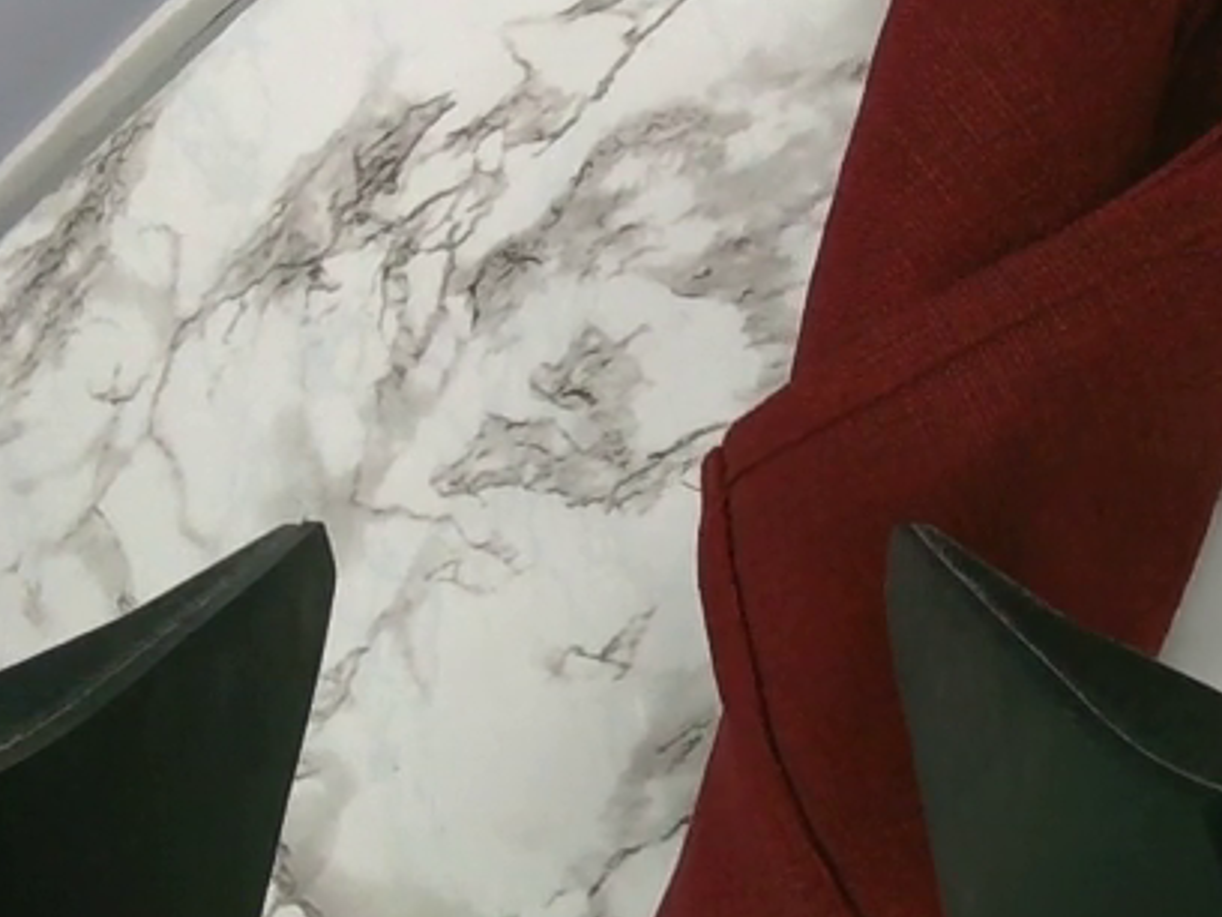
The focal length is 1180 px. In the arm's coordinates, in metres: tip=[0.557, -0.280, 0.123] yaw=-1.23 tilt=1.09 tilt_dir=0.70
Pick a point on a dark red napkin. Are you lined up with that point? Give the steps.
Dark red napkin: at (1109, 106)
Spot straight below the gripper: (793, 548)
Error right in the image ≈ 0.051 m
Error up in the image ≈ 0.066 m
Image right, in the arm's axes = (cos(yaw), sin(yaw)) = (cos(-1.23), sin(-1.23)) = (0.334, -0.942)
Image up, in the arm's axes = (-sin(yaw), cos(yaw)) = (0.942, 0.334)
Move = error right × image right + error up × image up = 0.051 × (0.334, -0.942) + 0.066 × (0.942, 0.334) = (0.079, -0.026) m
Target = tip + move = (0.557, -0.280) + (0.079, -0.026) = (0.636, -0.306) m
Length of the move = √(0.079² + (-0.026)²) = 0.083 m
Lined up (within 0.02 m)? 0.083 ≥ 0.02, so no
